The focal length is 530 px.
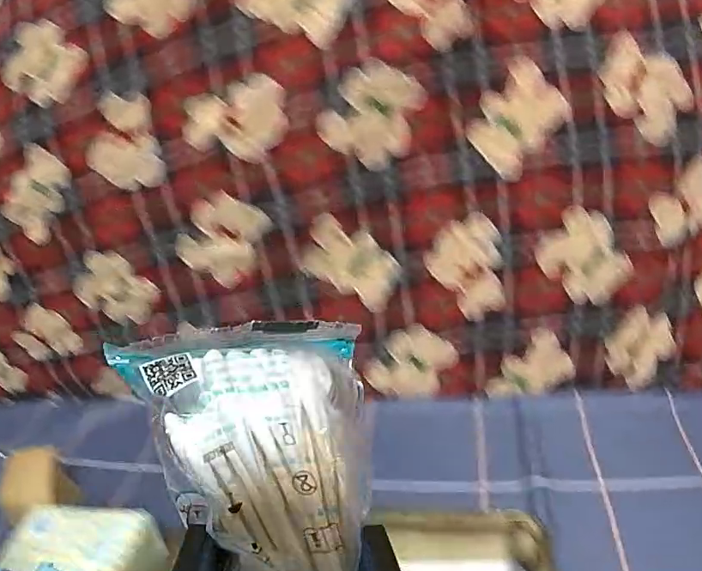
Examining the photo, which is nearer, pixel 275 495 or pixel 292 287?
pixel 275 495

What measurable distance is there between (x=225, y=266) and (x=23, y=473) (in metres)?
0.223

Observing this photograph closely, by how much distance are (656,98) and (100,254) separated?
45.8cm

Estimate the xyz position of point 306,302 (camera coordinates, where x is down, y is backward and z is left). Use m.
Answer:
(0.014, -0.430, 0.036)

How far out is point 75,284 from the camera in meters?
0.426

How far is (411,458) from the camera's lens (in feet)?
1.225

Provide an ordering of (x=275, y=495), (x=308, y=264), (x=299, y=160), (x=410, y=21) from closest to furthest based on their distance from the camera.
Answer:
(x=275, y=495)
(x=410, y=21)
(x=299, y=160)
(x=308, y=264)

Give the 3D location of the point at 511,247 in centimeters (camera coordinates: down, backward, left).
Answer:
(-3.3, -39.6, -12.3)

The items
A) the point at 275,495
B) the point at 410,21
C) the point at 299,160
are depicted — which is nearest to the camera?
the point at 275,495

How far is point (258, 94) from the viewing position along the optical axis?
35.9 cm

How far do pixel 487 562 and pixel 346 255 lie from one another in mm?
246

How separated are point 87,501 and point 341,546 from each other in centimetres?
33.8

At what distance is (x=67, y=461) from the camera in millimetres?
394

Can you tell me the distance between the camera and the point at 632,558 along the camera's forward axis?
0.258 metres

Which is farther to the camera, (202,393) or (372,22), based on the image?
(372,22)

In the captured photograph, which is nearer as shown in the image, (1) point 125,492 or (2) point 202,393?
(2) point 202,393

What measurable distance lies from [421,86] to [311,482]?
0.318m

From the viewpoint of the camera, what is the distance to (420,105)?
36.1 cm

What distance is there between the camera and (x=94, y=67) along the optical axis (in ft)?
1.131

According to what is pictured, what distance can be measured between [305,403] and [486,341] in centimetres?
33.9

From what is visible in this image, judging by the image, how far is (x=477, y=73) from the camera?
13.77 inches

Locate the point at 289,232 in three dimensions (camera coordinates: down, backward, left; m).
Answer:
(-0.041, -0.403, 0.046)

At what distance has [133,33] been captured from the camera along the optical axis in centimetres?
33.6
